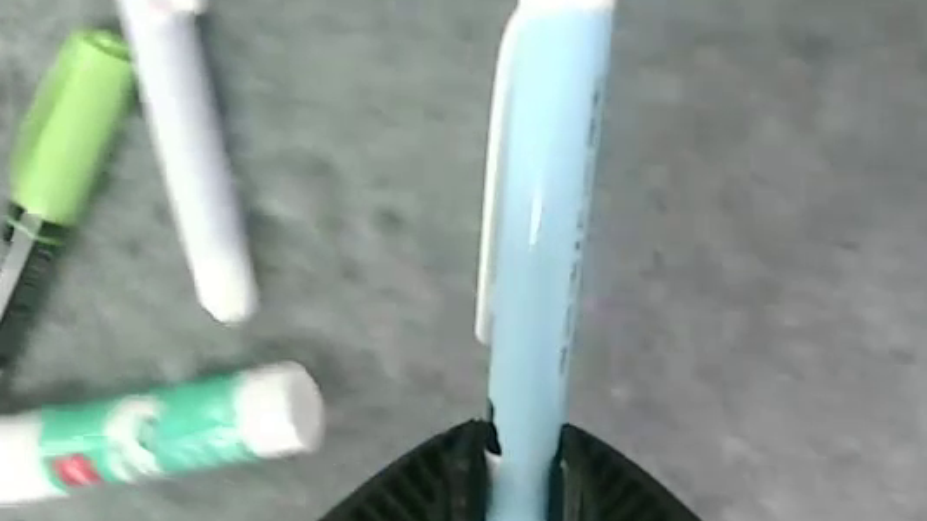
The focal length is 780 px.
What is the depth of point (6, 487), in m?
0.18
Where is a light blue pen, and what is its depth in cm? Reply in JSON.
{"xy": [552, 59], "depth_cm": 10.3}
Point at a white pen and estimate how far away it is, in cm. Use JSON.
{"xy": [160, 4], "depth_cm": 15.0}
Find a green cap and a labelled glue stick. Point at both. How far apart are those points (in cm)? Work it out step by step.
Green cap: pixel (87, 94), depth ≈ 15.7 cm
Labelled glue stick: pixel (261, 412), depth ≈ 17.3 cm
Difference in the image plane ≈ 7.1 cm
Depth difference = 17.3 - 15.7 = 1.6 cm
Straight-line distance = √(difference in the image plane² + depth difference²) = √(7.1² + 1.6²) = 7.3 cm
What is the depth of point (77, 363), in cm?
18.7
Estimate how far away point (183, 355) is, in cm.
18.7
